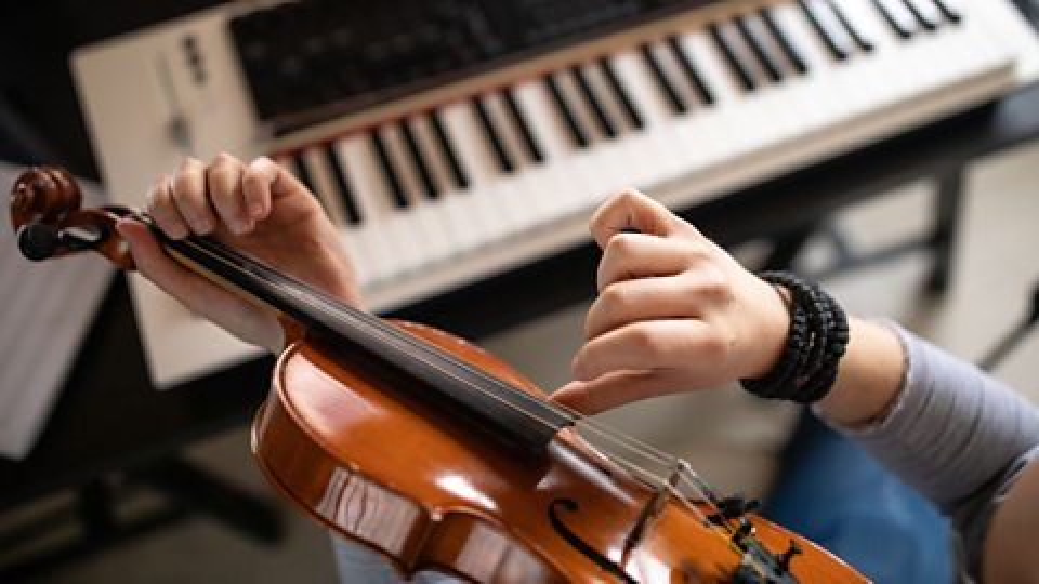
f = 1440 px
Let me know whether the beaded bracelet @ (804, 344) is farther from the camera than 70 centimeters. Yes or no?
yes
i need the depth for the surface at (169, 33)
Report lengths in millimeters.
1223 millimeters
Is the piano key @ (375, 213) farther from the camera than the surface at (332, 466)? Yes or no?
yes
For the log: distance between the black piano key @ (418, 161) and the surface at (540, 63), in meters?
0.135 meters
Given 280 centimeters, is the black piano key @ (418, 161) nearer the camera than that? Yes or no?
yes
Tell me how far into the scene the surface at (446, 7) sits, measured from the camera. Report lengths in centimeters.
121.5 centimeters
